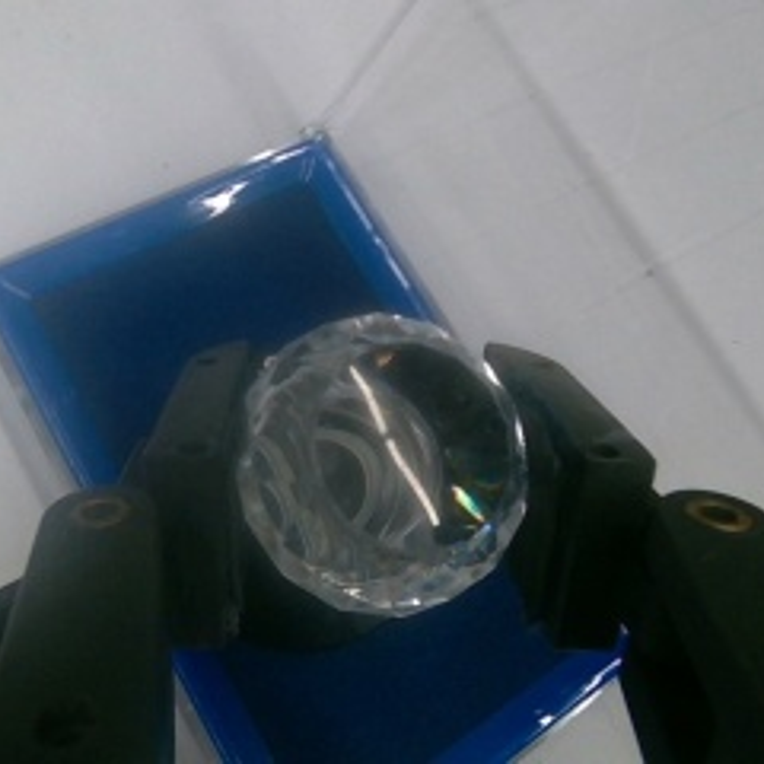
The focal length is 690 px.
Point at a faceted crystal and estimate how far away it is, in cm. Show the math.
Location: (380, 463)
Edges: (380, 316), (380, 612)
Span in the image = 612 - 316 = 296 px
True span ≈ 3.7 cm
Distance = focal length * true span / span in the image = 690 * 3.7 / 296 = 8.6 cm
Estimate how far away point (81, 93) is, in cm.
16.9
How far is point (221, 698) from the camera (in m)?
0.125
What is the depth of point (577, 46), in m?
0.206
